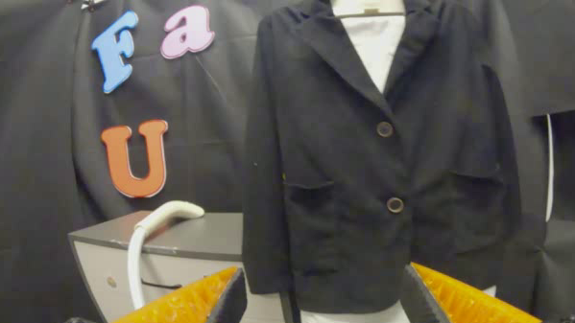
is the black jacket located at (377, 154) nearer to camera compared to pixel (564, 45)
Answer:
Yes.
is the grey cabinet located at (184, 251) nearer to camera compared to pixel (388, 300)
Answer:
No.
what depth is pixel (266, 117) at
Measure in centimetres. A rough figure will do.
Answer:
48 cm.
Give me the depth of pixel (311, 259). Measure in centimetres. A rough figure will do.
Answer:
44 cm.
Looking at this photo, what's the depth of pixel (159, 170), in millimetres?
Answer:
976 mm.
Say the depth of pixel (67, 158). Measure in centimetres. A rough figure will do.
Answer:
97 cm.
